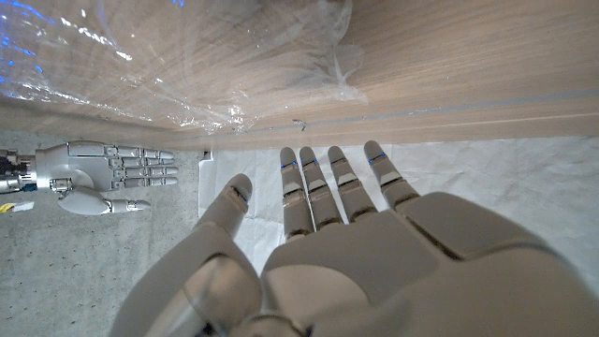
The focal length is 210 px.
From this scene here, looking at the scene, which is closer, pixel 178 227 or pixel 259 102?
pixel 259 102

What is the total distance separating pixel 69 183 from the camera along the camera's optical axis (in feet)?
1.167

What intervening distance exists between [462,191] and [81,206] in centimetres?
72.5

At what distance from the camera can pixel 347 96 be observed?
0.801ft

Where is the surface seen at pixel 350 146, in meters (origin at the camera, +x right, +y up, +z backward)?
(0.163, 0.073, -0.607)

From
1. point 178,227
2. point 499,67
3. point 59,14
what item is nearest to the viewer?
point 59,14

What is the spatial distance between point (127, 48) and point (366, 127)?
35.8 cm

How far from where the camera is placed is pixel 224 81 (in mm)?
220

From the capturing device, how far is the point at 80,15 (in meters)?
0.131

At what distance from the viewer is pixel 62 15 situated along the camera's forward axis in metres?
0.133

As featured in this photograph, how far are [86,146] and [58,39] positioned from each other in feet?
0.944

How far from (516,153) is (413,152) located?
178 mm

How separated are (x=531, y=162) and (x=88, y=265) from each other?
1275 mm

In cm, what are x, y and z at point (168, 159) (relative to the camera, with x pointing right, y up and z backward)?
(-27.5, 2.8, -45.5)

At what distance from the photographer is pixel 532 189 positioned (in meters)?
0.386

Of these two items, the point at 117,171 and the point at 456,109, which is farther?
the point at 117,171

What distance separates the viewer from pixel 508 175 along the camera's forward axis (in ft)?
1.337

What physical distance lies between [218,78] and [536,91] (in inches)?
12.53

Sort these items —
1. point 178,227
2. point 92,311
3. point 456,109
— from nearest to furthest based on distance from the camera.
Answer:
point 456,109 → point 92,311 → point 178,227

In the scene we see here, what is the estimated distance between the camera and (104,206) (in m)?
0.378

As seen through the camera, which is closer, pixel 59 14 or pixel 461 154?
pixel 59 14

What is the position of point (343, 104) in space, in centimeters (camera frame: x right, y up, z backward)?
(6.6, 8.5, -27.8)

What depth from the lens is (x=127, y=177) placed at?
1.352 ft
